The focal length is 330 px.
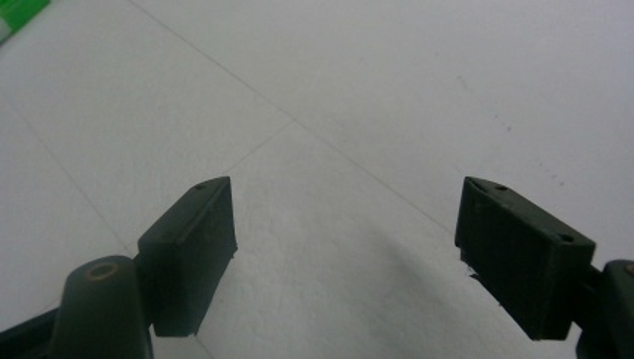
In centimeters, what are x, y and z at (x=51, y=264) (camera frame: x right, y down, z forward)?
(-10.3, 3.3, 12.6)

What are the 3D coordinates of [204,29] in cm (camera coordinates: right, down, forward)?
(-7.2, -9.6, 20.8)

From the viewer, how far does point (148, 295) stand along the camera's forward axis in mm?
66

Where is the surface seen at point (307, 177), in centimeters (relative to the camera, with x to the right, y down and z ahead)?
(-0.4, -0.1, 15.1)

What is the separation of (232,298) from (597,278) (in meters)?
0.11

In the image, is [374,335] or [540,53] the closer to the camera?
[374,335]

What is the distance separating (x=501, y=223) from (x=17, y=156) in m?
0.20

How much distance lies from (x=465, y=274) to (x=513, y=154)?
0.07 m

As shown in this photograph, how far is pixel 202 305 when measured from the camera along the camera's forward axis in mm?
75

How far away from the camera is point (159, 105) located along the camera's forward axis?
17.2 centimetres

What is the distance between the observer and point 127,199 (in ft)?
0.46

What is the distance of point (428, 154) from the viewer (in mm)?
160

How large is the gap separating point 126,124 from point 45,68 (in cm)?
7.1

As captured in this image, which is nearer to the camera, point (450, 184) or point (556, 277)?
point (556, 277)

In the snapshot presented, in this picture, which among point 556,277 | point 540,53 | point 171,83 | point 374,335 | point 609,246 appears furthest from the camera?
point 540,53

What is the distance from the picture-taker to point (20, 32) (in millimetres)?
199

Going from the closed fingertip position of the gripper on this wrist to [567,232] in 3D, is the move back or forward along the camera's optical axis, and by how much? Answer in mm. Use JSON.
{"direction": "back", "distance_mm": 45}

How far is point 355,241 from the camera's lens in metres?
0.14

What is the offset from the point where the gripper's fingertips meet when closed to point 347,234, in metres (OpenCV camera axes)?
(0.004, 0.017, 0.024)

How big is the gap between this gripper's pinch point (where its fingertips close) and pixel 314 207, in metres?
0.03

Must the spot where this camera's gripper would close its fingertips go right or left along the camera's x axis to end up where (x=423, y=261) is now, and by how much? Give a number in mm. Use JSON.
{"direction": "right", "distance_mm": 35}

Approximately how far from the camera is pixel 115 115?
167mm

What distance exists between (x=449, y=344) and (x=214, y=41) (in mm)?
202

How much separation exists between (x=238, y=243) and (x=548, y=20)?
25.8cm

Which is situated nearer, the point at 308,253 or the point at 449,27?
the point at 308,253

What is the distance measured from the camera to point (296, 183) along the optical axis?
149 millimetres

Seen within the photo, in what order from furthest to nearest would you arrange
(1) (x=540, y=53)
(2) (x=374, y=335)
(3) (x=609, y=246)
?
1. (1) (x=540, y=53)
2. (3) (x=609, y=246)
3. (2) (x=374, y=335)
